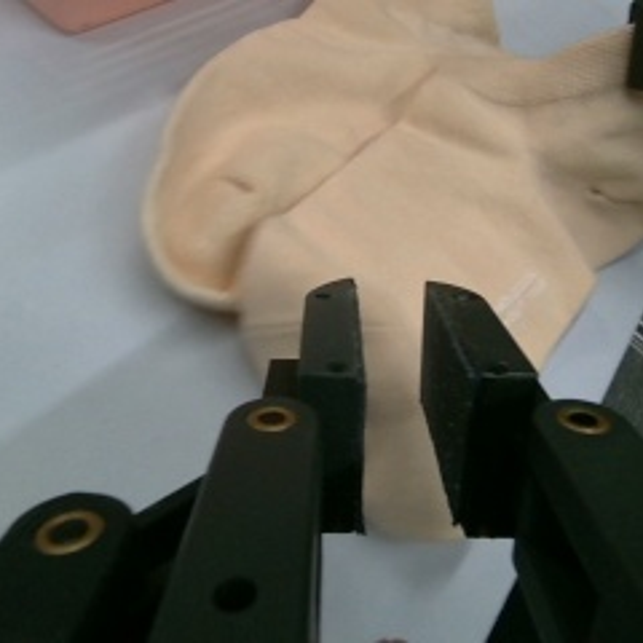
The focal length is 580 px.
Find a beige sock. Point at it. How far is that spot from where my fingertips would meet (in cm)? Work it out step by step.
Where the fingertips would meet: at (383, 331), depth ≈ 11.2 cm
Beige sock: at (392, 156), depth ≈ 18.0 cm
Ahead = object depth − fingertip depth = 18.0 − 11.2 = 6.8 cm
Right of the fingertips ≈ 0.9 cm
Down from the fingertips ≈ -5.3 cm
Straight-line distance = √(ahead² + right² + down²) = √(6.8² + 0.9² + (-5.3)²) = 8.7 cm
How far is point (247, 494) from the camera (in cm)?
5.9
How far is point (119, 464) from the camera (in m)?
0.119
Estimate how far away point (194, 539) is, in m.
0.053
